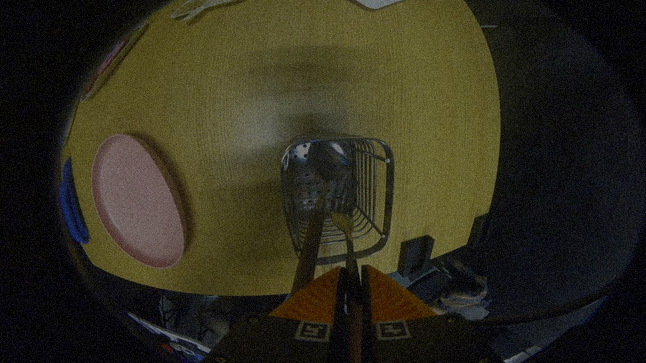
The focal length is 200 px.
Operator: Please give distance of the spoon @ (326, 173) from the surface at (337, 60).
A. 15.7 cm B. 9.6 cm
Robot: A
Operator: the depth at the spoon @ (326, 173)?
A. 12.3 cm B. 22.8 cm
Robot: B
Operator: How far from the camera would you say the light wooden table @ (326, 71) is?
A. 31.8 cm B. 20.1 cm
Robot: B
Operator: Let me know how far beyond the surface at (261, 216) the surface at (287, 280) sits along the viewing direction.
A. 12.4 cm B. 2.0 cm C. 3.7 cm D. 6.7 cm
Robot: C
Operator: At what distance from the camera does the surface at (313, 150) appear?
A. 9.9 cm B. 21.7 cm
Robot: B
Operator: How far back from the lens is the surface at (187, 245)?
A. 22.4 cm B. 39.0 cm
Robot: A
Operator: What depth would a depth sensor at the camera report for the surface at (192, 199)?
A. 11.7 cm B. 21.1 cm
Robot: B
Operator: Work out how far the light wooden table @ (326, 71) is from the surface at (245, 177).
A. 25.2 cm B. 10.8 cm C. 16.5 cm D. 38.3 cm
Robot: C
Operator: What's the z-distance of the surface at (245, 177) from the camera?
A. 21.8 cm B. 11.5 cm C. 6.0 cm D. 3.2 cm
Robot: A
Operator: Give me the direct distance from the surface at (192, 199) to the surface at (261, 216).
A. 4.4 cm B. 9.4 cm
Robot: B
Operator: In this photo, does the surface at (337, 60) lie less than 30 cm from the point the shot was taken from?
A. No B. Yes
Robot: B
